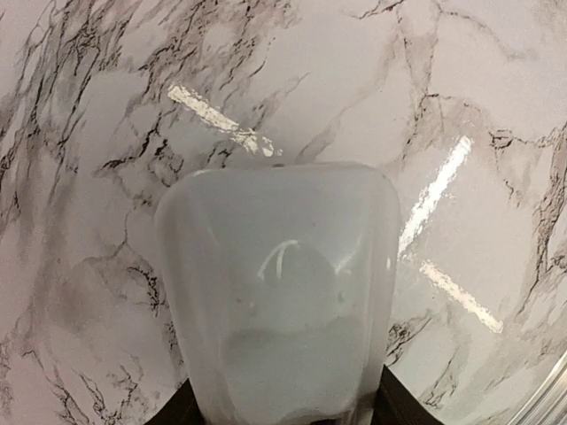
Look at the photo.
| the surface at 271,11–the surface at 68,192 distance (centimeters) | 11 |
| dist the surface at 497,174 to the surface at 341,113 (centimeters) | 7 |
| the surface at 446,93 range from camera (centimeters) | 10 |
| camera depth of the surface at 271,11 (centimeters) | 9 |
